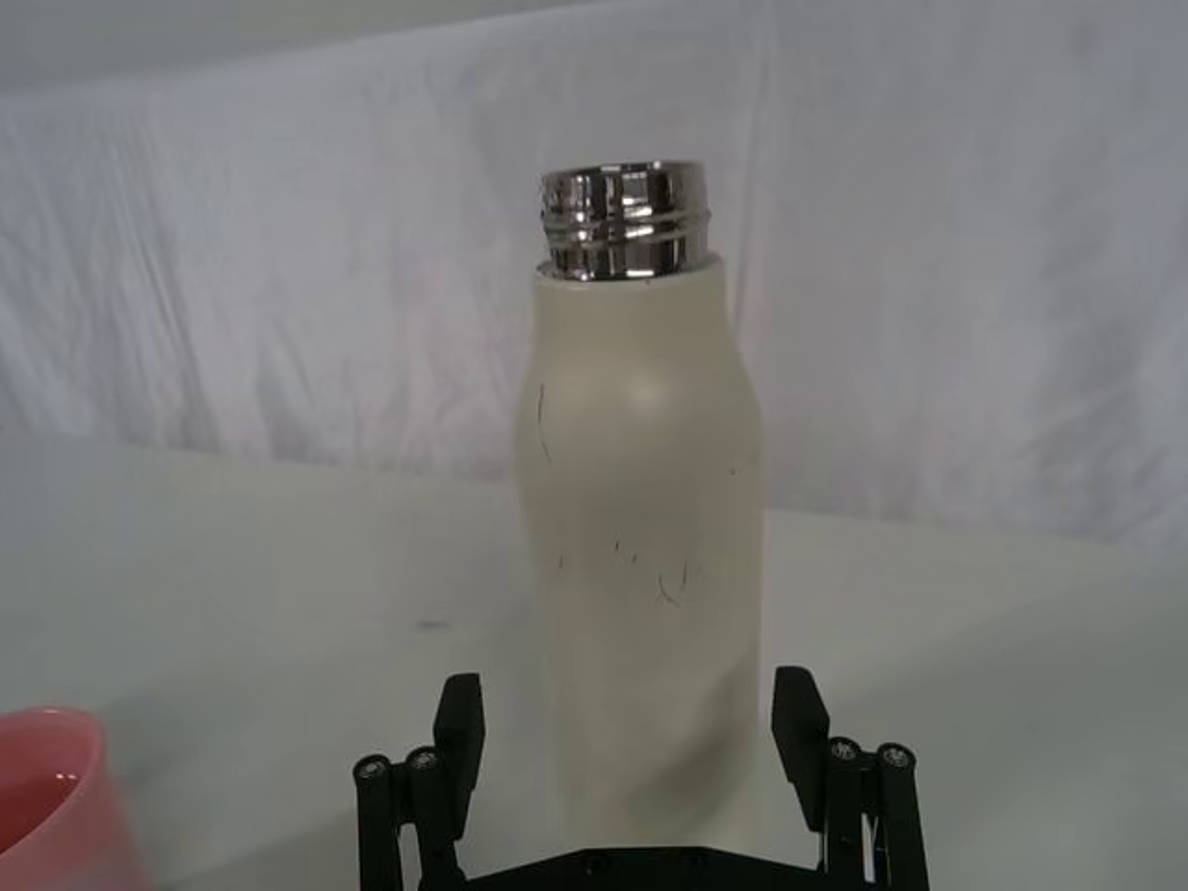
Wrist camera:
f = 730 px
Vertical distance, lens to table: 0.237 m
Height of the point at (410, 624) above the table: 0.000 m
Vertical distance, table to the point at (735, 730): 0.080 m
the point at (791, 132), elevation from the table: 0.225 m
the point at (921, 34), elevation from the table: 0.270 m
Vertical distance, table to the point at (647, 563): 0.143 m
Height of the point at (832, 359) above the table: 0.086 m
